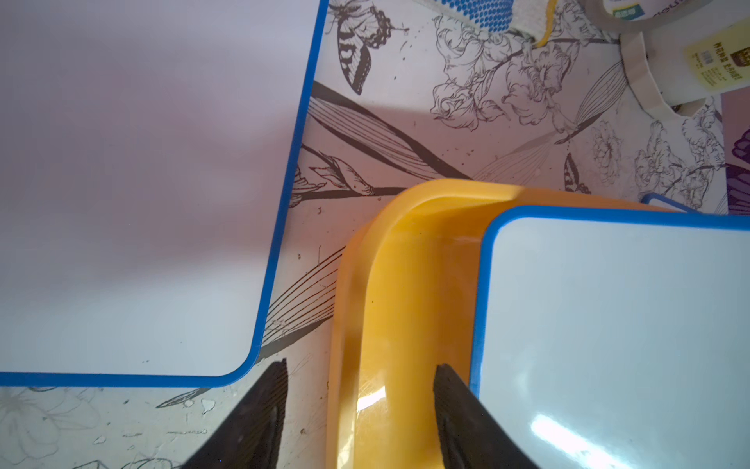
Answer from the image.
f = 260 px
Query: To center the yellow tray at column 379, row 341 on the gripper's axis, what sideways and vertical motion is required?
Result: 0.4 inches to the right, 2.3 inches down
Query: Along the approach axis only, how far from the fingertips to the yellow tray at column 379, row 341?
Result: 2.7 inches
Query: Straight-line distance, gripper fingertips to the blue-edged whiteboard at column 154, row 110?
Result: 6.4 inches
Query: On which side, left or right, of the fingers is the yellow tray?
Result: right
